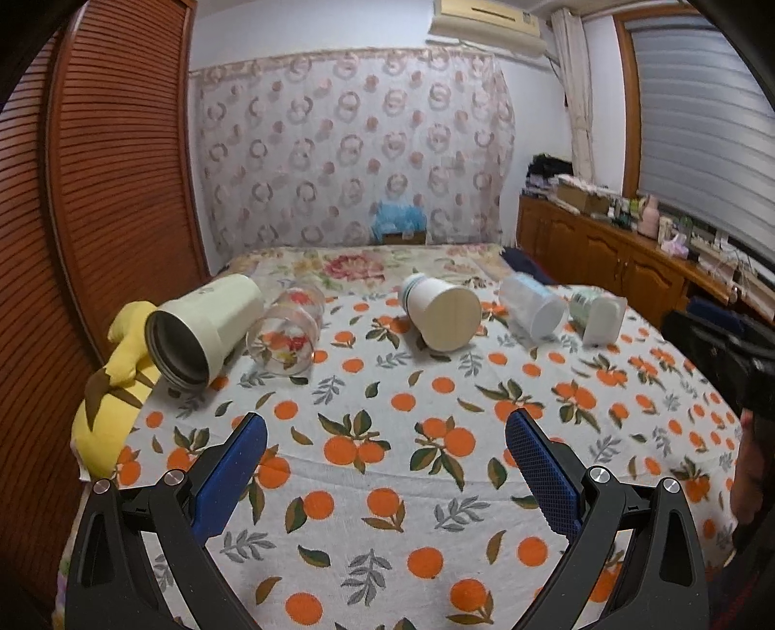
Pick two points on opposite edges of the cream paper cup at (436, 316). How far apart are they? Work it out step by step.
Real size ≈ 6.4 cm
Edge pixels: (428, 345), (447, 282)
Size in pixels = √((447 − 428)² + (345 − 282)²) = 66 px
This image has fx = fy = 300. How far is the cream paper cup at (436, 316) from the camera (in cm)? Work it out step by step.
Depth = focal length × real size / size in pixels = 300 × 6.4 / 66 = 29.1 cm
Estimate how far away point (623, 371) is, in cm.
26.2
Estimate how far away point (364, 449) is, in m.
0.21
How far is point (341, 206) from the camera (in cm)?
198.3
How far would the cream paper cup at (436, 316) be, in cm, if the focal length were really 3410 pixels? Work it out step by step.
Depth = focal length × real size / size in pixels = 3410 × 6.4 / 66 = 330.7 cm
